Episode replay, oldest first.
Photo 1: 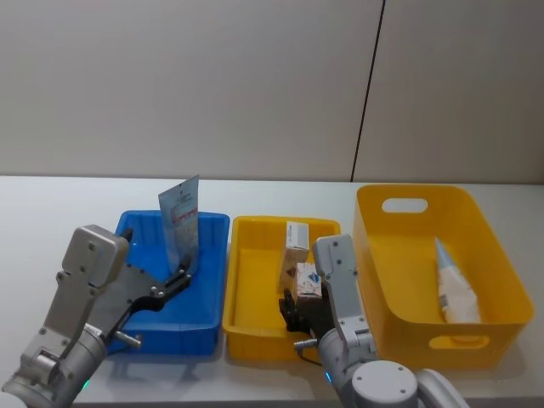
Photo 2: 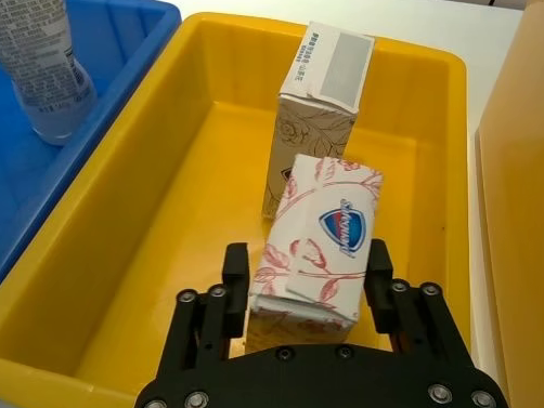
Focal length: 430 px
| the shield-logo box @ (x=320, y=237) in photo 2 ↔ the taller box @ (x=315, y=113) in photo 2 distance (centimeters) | 6.5 |
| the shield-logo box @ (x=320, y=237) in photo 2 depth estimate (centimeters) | 14.4 |
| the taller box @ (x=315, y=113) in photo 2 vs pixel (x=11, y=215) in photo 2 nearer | taller box @ (x=315, y=113) in photo 2 |
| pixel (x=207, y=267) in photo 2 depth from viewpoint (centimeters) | 24.8 |
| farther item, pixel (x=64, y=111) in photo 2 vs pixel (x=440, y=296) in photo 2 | pixel (x=64, y=111) in photo 2 |
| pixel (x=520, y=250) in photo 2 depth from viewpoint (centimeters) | 20.4 |
